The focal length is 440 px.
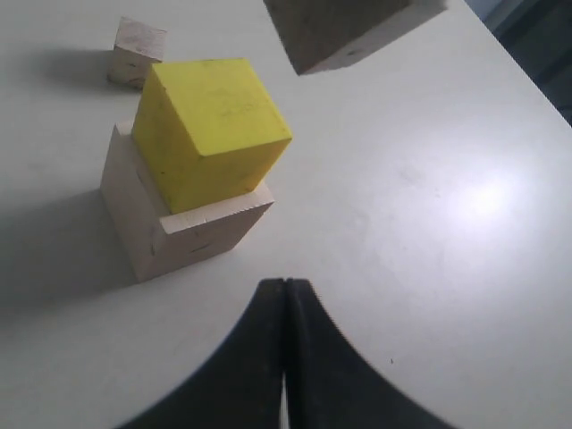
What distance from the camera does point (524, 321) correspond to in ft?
1.52

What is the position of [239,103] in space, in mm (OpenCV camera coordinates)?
(-24, -49, 236)

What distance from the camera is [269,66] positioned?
490 mm

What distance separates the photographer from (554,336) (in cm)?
47.1

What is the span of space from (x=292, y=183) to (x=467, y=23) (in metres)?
0.58

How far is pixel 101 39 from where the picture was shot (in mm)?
403

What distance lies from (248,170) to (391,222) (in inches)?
9.51

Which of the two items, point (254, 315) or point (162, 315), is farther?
point (162, 315)

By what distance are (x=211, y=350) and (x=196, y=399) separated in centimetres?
25.5

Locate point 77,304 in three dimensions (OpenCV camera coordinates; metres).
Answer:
(-0.131, 0.070, 0.282)

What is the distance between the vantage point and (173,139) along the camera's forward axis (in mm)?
224

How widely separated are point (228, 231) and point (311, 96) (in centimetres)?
25.1

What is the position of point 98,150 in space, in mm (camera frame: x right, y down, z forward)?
(-144, -34, 344)

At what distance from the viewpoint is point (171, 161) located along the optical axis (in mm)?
233

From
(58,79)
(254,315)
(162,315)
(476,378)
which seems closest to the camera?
(254,315)

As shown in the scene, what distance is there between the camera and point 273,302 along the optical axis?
100 mm

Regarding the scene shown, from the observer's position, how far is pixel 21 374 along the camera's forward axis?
0.25 m

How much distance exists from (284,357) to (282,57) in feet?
1.48

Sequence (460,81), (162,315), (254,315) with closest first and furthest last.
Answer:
(254,315) → (162,315) → (460,81)

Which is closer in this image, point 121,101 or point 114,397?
point 114,397

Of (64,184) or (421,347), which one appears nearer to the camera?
(64,184)

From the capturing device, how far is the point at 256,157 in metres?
0.24

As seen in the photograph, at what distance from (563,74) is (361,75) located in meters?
2.09
